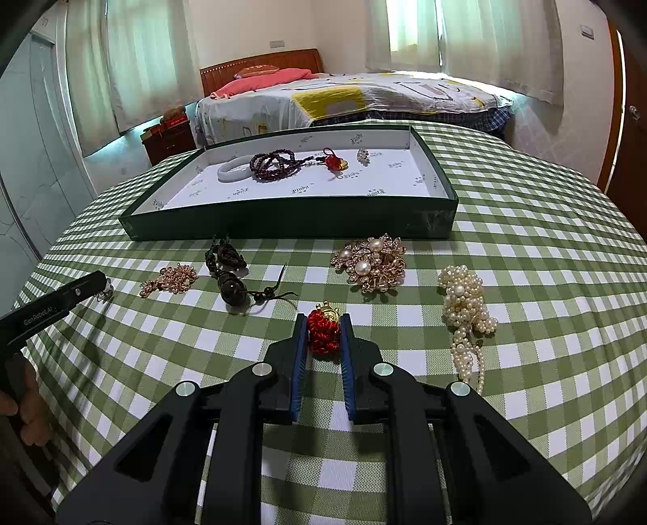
To reach the small gold brooch at (170, 279) starting at the large gold-and-pearl brooch at (372, 260), which would be the wrong way to move in the image, left or right?
A. left
B. right
B

Switching sharp focus from the red knot charm to the small gold brooch at (170, 279), should the focus distance move farther or nearer?
A. farther
B. nearer
B

Judging sizes from this photo as if everything were the same distance away, would you underestimate or overestimate the size of the red knot charm relative to the red knotted ornament?
A. underestimate
B. overestimate
A

Suppose the image is rotated so its left edge becomes the top edge. Would the large gold-and-pearl brooch at (372, 260) be below or above the small gold brooch at (170, 279)?
A. below
B. above
A

